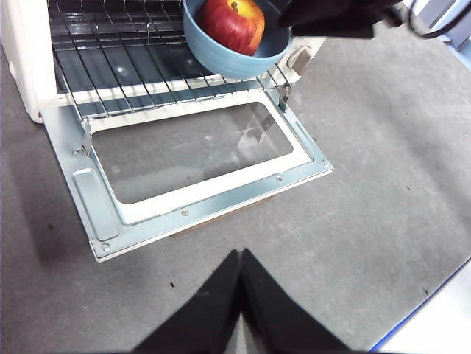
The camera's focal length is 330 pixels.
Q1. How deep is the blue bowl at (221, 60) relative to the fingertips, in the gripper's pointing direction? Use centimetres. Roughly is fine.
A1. 26 cm

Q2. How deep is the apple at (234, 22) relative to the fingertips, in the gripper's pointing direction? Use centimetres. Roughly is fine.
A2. 26 cm

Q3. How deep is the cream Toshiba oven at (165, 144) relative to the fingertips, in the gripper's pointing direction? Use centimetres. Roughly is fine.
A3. 29 cm

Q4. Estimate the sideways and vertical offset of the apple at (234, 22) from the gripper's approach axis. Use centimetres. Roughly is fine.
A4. 1 cm to the left; 10 cm up

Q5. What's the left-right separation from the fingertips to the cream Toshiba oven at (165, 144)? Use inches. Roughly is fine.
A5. 4 in to the left

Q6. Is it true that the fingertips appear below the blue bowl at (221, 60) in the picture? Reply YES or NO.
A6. YES

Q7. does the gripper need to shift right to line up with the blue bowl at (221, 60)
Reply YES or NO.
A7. NO

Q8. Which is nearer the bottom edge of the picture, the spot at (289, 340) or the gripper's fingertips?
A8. the spot at (289, 340)

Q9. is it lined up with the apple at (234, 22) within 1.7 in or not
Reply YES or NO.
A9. NO

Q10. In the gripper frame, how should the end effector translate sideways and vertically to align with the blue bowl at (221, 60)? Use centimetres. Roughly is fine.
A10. 2 cm to the left; 6 cm up

